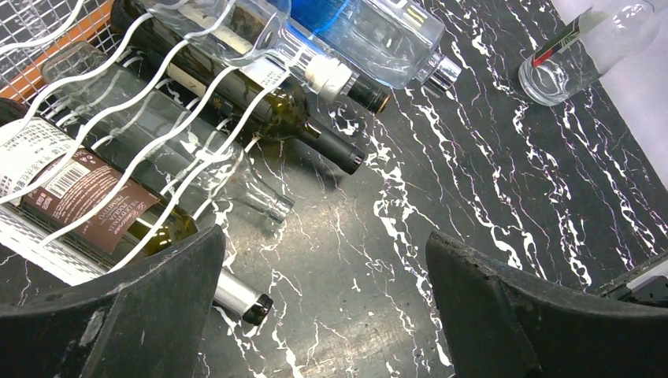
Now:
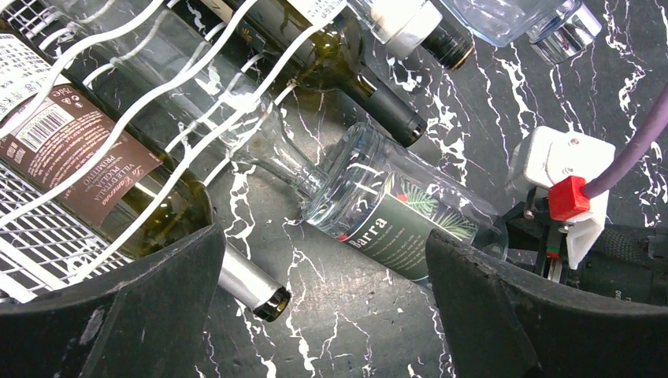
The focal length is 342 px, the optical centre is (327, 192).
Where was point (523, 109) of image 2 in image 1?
[442, 139]
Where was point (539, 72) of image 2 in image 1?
[449, 111]
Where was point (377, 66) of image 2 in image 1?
[322, 119]
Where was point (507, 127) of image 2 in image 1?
[433, 154]
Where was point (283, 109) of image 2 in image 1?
[251, 158]
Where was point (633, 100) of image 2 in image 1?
[525, 125]
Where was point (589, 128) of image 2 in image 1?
[497, 149]
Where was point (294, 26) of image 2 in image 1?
[253, 93]
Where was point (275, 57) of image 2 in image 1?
[240, 117]
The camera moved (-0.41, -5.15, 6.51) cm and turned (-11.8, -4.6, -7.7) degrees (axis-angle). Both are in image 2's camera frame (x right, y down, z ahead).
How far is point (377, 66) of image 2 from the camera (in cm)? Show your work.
Match in image 1: (322, 119)
Lens distortion: small
Without the rotation = (322, 119) rotated by (11.8, 4.6, 7.7) degrees = (366, 43)
Disparity in y = 43 - 66 = -23 px
Pixels from centre = 43 - 192 = -149 px
Depth = (focal length × move down - pixels from centre × move ahead) / disparity = (342 × (-5.15) - (-149) × 6.51) / (-23) = (-1761.3 - (-969.99)) / (-23) = -791.31 / (-23) = 34.4 cm
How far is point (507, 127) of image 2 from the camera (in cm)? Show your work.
Match in image 1: (433, 154)
Lens distortion: small
Without the rotation = (433, 154) rotated by (11.8, 4.6, 7.7) degrees = (479, 96)
Disparity in y = 96 - 127 = -31 px
Pixels from centre = 96 - 192 = -96 px
Depth = (focal length × move down - pixels from centre × move ahead) / disparity = (342 × (-5.15) - (-96) × 6.51) / (-31) = (-1761.3 - (-624.96)) / (-31) = -1136.34 / (-31) = 36.7 cm
